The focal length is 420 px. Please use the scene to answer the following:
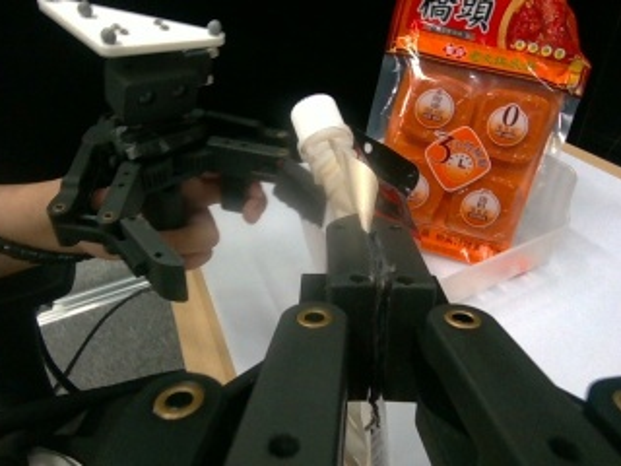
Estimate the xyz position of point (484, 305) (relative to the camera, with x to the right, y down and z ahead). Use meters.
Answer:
(0.157, 0.066, 0.376)

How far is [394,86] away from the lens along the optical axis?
40.2 cm

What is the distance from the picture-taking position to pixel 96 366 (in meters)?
1.220

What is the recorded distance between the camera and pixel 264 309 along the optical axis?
403 mm

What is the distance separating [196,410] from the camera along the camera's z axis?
0.181 ft

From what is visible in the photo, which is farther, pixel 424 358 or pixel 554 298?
pixel 554 298

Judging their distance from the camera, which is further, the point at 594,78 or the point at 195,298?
the point at 594,78

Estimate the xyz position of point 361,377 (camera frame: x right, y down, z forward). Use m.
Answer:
(0.010, 0.028, 0.082)

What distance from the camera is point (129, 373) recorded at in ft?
3.911

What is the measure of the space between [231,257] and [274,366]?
41.7 cm

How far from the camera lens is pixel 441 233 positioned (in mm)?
421

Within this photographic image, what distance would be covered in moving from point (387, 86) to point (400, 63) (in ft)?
0.079

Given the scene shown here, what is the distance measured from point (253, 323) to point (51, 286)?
0.689 ft

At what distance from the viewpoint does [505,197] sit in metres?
0.393

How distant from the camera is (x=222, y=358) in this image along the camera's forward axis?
38.1 centimetres

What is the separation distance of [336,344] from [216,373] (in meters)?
0.335

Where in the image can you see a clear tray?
(532, 257)

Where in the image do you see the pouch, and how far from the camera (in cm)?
[338,169], 11.5 cm

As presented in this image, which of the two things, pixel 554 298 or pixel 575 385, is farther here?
pixel 554 298
